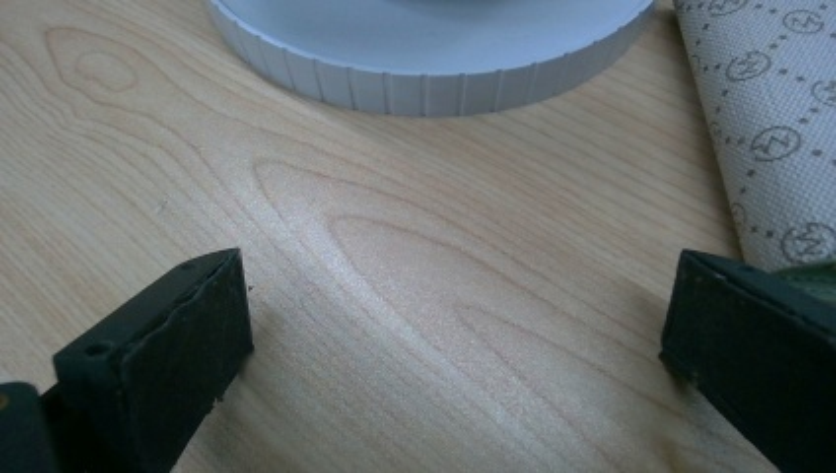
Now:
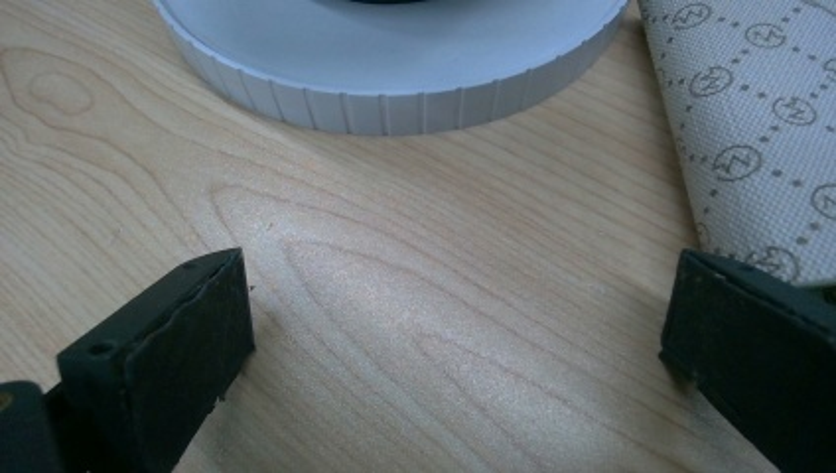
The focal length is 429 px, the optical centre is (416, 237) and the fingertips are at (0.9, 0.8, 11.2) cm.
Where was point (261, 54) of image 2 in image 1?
[305, 34]
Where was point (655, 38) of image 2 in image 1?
[690, 26]
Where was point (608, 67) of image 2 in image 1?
[640, 56]
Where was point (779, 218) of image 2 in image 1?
[819, 195]
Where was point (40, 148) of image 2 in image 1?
[87, 123]
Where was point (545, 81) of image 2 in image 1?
[581, 66]
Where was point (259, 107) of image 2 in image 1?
[299, 87]
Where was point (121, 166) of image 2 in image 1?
[166, 141]
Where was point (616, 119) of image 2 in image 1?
[648, 105]
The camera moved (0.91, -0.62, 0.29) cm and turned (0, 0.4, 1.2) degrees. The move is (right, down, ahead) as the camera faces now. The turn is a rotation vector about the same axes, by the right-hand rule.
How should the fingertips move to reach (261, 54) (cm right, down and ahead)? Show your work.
Match in image 1: (305, 34)
Lens distortion: small
Without the rotation = (305, 34) rotated by (0, -0.4, -1.2) degrees = (298, 36)
Disparity in x = 298 − 261 = 37 px
Pixels from centre = 298 − 416 = -118 px
Depth = (focal length × move right − pixels from centre × move ahead) / disparity = (429 × 0.91 − (-118) × 0.29) / 37 = (390.39 − (-34.22)) / 37 = 424.61 / 37 = 11.5 cm
Right of the camera = (x − centre x) × depth / focal length = (261 − 416) × 11.5 / 429 = -4.2 cm
Down from the camera = (y − centre y) × depth / focal length = (54 − 237) × 11.5 / 429 = -4.9 cm
From the fingertips = (right, down, depth) − fingertips = (-4.2, -4.9, 11.5) − (0.9, 0.8, 11.2) = (-5.1, -5.7, 0.3) cm
Between the fingers? no
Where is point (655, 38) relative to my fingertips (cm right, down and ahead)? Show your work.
Match in image 1: (690, 26)
Lens distortion: small
Without the rotation = (690, 26) rotated by (0, -0.4, -1.2) degrees = (681, 21)
Disparity in x = 681 − 655 = 26 px
Pixels from centre = 681 − 416 = 265 px
Depth = (focal length × move right − pixels from centre × move ahead) / disparity = (429 × 0.91 − 265 × 0.29) / 26 = (390.39 − 76.85) / 26 = 313.54 / 26 = 12.1 cm
Right of the camera = (x − centre x) × depth / focal length = (655 − 416) × 12.1 / 429 = 6.7 cm
Down from the camera = (y − centre y) × depth / focal length = (38 − 237) × 12.1 / 429 = -5.6 cm
From the fingertips = (right, down, depth) − fingertips = (6.7, -5.6, 12.1) − (0.9, 0.8, 11.2) = (5.8, -6.4, 0.9) cm
Between the fingers? no
